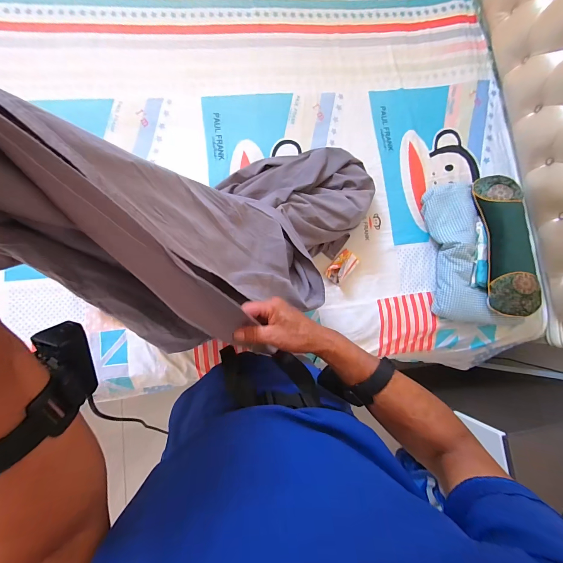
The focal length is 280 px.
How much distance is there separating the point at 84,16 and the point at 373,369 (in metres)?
1.42

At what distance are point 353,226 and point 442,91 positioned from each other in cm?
67.7

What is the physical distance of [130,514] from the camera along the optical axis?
0.819ft

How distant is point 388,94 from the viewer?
1024mm

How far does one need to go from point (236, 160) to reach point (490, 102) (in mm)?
933

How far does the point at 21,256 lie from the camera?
21.6cm

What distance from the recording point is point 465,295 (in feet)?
2.90

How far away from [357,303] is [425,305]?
0.23 metres

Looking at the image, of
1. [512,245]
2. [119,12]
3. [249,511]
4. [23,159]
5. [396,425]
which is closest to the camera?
[23,159]

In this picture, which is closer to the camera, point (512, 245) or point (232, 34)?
point (512, 245)

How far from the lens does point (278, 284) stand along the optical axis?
54.0cm

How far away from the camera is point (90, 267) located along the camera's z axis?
272 mm

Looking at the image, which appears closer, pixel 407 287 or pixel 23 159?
pixel 23 159

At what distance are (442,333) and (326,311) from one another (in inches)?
15.92

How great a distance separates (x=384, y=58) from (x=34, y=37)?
1194 mm

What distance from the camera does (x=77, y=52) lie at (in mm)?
944

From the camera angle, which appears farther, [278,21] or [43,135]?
[278,21]

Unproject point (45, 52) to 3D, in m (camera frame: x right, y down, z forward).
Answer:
(-0.777, -0.756, 0.930)

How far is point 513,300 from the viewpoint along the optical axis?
83.1cm

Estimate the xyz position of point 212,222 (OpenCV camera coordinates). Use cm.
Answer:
(-11.0, -9.5, 45.0)

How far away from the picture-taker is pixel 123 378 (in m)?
0.82

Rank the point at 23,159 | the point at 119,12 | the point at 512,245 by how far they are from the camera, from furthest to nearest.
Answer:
the point at 119,12, the point at 512,245, the point at 23,159

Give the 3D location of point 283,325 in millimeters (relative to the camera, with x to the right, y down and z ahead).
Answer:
(2, 59, 379)
